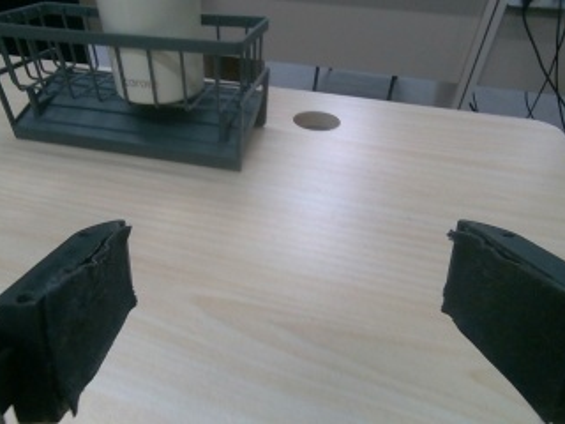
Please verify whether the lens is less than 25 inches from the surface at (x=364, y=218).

yes

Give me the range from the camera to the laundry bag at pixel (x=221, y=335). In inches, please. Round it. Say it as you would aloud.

not found

